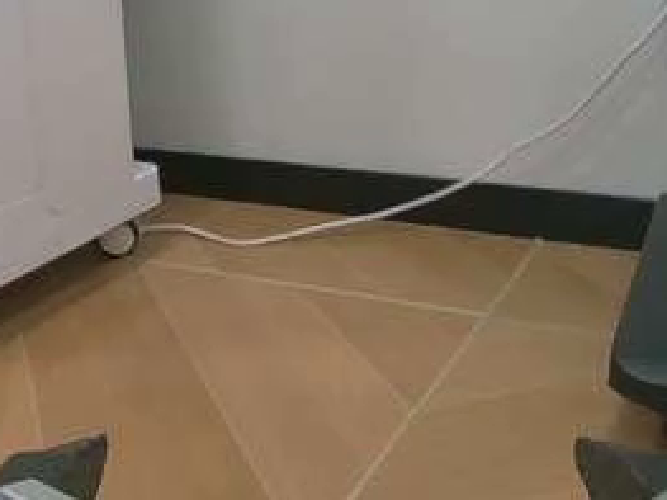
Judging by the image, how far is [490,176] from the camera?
116.9cm

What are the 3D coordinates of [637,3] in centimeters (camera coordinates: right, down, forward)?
(31.7, -25.7, 104.0)

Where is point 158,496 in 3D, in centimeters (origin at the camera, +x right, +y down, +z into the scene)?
(-12.1, 17.0, 68.4)

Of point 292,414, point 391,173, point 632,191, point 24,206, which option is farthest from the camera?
point 391,173

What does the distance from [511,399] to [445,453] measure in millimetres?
100

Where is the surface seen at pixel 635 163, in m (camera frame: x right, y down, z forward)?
(0.328, -0.095, 1.093)

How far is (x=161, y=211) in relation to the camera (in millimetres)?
1278

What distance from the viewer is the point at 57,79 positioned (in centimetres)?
92.6

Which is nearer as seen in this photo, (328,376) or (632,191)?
(328,376)

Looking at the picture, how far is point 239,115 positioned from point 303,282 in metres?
0.330

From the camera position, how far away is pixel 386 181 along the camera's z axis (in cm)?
121.7

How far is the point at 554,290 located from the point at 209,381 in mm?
382

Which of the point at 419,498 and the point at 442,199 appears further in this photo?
the point at 442,199

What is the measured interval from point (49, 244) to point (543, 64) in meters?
0.565

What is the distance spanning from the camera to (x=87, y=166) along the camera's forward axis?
0.991m

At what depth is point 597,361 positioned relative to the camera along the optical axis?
87.1 centimetres

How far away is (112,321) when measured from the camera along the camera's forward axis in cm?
96.4

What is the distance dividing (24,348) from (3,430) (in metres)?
0.145

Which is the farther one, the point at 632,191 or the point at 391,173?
the point at 391,173

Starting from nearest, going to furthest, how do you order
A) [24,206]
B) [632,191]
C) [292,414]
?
[292,414], [24,206], [632,191]

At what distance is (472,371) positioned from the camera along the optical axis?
2.802ft

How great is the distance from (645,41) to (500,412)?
1.548 feet

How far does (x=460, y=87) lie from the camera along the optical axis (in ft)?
3.773
